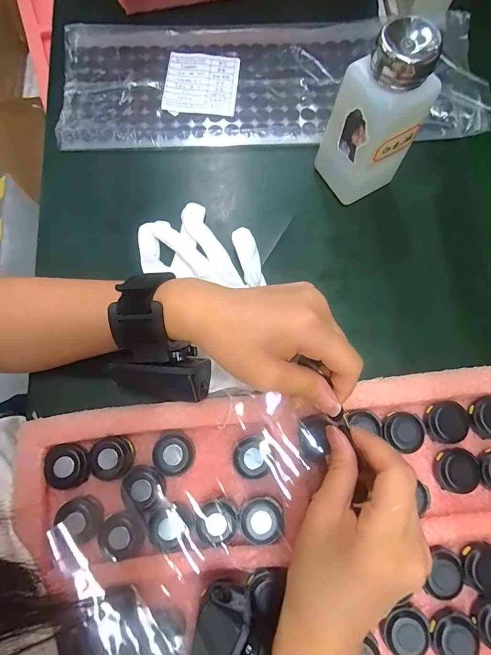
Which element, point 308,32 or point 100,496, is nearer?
point 100,496

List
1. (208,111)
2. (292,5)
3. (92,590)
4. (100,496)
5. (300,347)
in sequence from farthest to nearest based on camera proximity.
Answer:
(292,5) → (208,111) → (100,496) → (92,590) → (300,347)

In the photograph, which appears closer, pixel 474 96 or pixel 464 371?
pixel 464 371

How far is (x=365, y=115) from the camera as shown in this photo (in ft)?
0.851

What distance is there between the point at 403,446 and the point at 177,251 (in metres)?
0.233

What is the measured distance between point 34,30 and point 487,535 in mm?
902

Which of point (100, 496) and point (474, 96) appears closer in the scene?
point (100, 496)

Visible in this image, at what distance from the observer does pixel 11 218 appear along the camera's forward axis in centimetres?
118.4

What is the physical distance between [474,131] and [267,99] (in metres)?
0.199

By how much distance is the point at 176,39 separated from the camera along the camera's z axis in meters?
0.380

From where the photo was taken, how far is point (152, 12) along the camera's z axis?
39.2 centimetres

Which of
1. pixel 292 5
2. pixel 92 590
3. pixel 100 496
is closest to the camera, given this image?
pixel 92 590

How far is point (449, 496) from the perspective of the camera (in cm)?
27.2

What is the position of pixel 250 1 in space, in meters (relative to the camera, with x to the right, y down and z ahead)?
(0.005, -0.353, 0.408)

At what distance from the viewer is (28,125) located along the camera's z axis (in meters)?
0.712

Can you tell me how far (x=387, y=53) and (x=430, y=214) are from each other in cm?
14.8

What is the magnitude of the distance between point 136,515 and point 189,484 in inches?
1.58

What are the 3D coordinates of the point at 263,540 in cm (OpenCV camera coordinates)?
(1.2, 14.3, 25.1)

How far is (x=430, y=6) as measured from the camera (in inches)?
14.61

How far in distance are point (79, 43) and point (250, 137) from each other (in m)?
0.199

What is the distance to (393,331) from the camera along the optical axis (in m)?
0.314

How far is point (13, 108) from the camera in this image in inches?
27.11

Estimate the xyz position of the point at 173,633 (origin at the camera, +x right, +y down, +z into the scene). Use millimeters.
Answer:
(-46, 195, 241)
